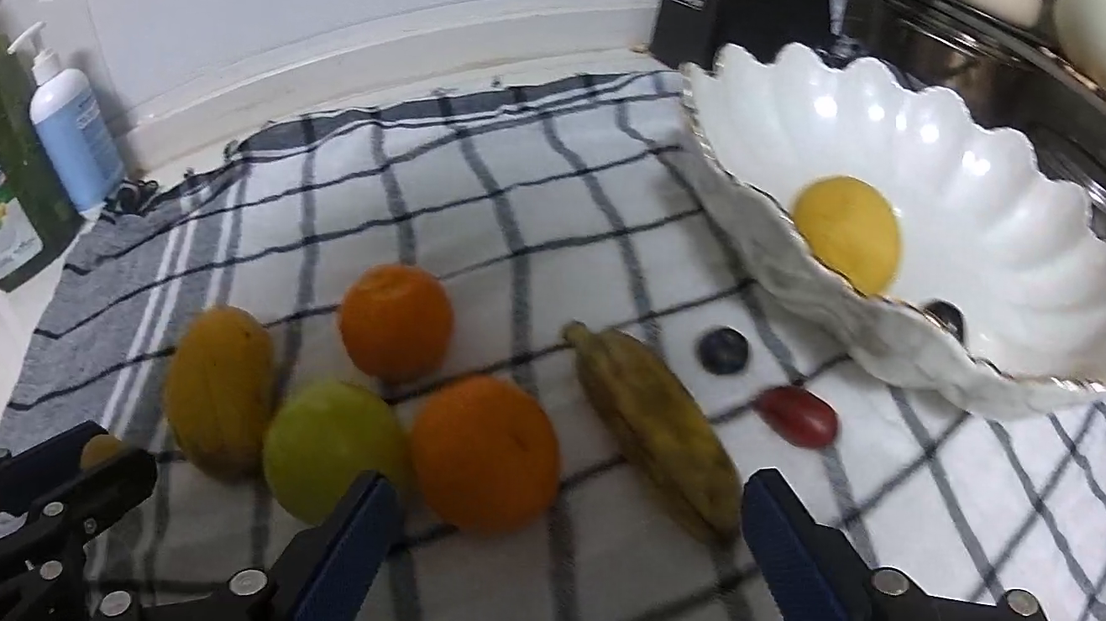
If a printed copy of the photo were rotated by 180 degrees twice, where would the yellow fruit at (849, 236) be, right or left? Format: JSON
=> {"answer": "right"}
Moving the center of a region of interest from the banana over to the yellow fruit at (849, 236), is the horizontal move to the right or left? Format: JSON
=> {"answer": "right"}
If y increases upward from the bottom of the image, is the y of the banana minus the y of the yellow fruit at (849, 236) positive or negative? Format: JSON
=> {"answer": "negative"}
